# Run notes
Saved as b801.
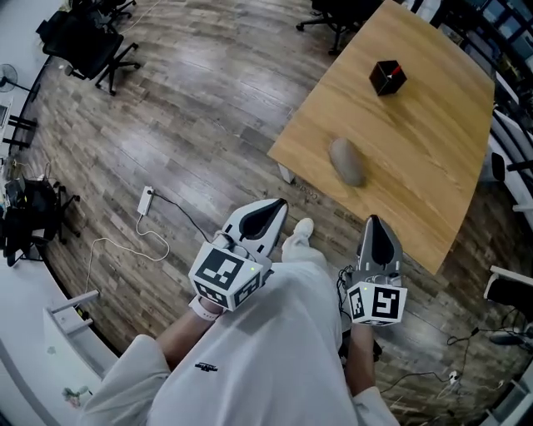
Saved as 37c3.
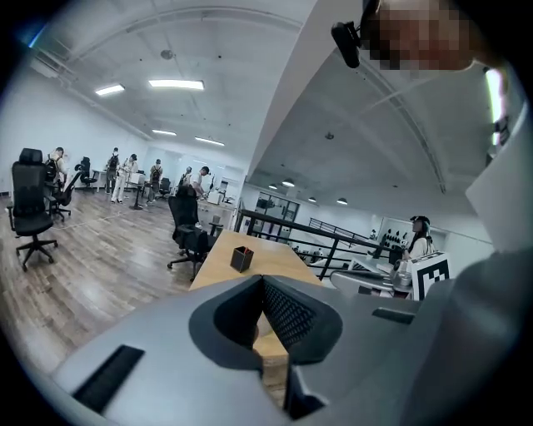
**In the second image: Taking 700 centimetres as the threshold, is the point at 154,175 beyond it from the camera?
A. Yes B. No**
B

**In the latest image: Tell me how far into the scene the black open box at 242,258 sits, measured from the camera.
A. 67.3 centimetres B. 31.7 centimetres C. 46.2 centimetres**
A

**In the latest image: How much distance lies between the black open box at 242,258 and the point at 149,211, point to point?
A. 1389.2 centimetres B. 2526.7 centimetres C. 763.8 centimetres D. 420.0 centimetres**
D

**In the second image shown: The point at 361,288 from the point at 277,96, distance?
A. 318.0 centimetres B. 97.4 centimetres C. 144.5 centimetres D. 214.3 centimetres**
C

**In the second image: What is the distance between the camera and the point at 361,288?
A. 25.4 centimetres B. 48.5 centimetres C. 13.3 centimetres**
C

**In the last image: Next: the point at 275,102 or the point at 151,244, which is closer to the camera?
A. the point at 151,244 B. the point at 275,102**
B

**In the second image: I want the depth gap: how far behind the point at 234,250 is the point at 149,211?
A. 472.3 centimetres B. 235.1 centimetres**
B

